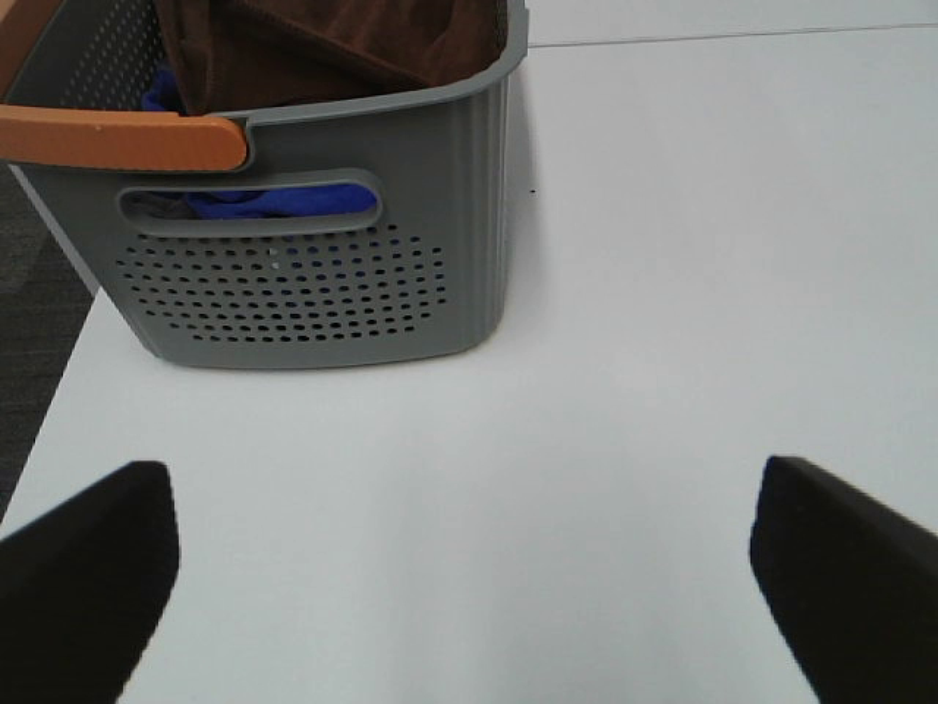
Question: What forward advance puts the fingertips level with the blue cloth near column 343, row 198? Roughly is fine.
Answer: around 256 mm

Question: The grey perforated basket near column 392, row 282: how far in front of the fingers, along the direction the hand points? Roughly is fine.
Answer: around 276 mm

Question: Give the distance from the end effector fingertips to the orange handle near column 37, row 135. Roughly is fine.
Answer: around 287 mm

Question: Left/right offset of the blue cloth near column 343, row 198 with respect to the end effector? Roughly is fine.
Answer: 57 mm left

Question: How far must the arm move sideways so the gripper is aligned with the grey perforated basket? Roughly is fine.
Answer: 37 mm left

